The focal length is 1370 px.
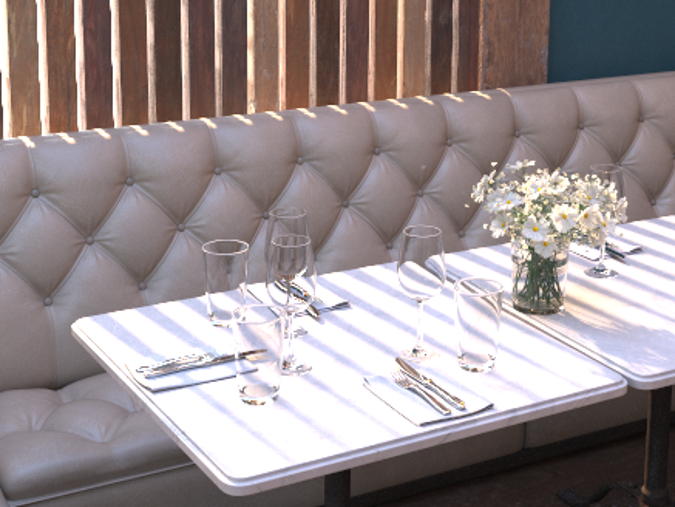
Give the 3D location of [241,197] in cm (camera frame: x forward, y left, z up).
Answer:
(364, 25, 15)

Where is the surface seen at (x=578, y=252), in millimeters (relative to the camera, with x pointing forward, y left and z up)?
(3183, -563, 1)

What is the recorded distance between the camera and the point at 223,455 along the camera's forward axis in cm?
223

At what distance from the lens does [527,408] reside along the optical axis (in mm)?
2400

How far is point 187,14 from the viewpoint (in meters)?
3.69

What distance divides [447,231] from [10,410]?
1.31m

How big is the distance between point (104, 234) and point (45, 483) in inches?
28.1

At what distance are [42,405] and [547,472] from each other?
1.29 meters

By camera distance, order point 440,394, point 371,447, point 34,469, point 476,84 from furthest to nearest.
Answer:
point 476,84, point 34,469, point 440,394, point 371,447

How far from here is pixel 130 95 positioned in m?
3.68

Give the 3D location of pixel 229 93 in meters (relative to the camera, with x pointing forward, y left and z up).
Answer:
(3.81, 0.30, 0.44)

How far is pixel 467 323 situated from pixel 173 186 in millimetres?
1273

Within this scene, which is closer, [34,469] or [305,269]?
[305,269]

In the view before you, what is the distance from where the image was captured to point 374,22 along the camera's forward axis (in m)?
3.96

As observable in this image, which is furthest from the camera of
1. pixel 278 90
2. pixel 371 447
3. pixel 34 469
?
pixel 278 90

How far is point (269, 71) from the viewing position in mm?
3846

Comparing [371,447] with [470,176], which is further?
[470,176]

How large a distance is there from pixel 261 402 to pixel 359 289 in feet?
2.01

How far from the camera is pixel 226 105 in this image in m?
3.82

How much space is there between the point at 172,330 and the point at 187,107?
1.18 meters

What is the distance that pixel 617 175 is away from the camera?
2954 mm

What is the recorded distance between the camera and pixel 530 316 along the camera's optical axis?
9.22ft

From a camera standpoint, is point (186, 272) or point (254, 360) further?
point (186, 272)
